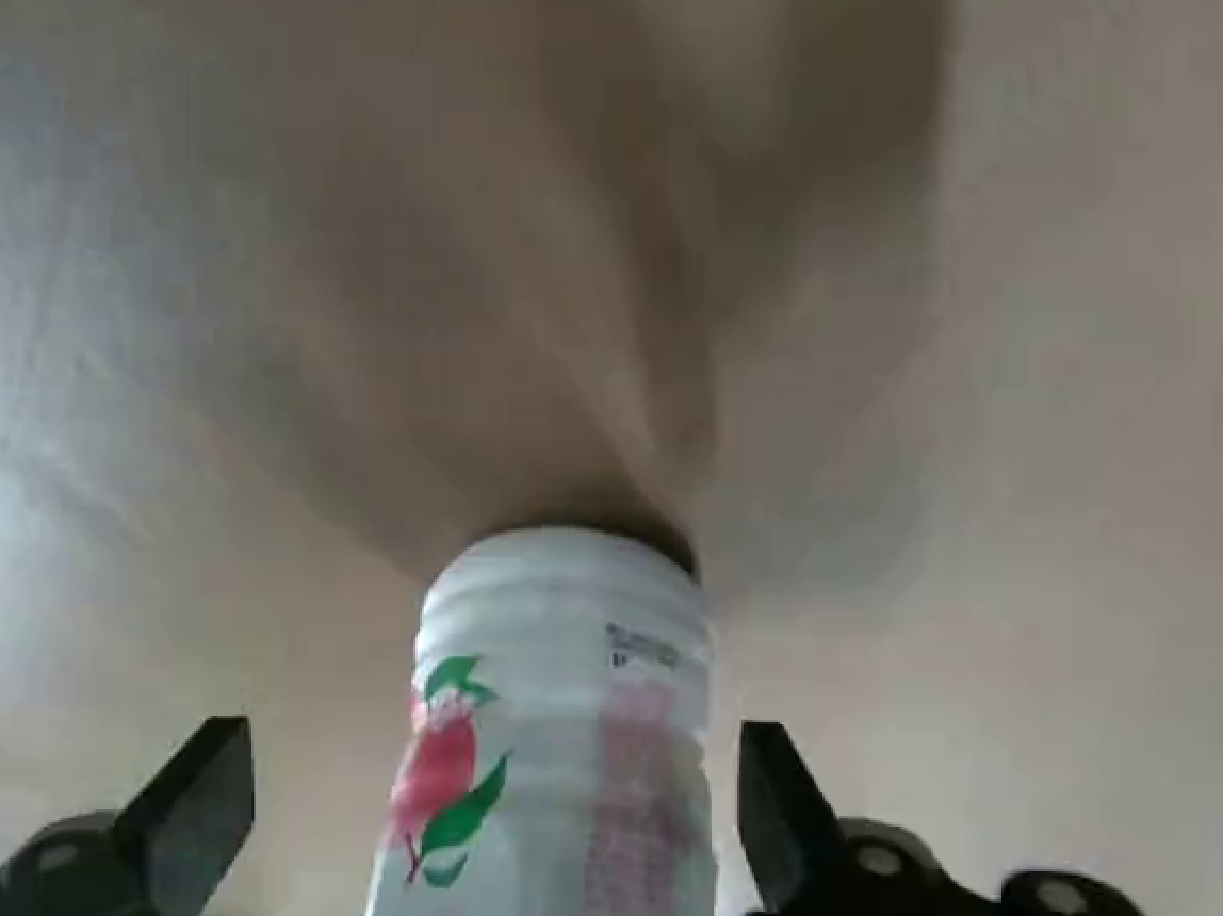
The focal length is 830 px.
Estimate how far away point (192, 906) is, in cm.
11.6
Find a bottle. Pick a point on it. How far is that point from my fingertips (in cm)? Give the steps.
Where the fingertips would meet: pixel (501, 731), depth ≈ 15.6 cm
Bottle: pixel (548, 836), depth ≈ 13.3 cm
Ahead = object depth - fingertip depth = 13.3 - 15.6 = -2.3 cm
Right of the fingertips ≈ 0.9 cm
Down from the fingertips ≈ 1.0 cm
Straight-line distance = √(ahead² + right² + down²) = √((-2.3)² + 0.9² + 1.0²) = 2.7 cm
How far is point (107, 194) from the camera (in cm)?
11.9
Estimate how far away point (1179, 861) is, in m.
0.310
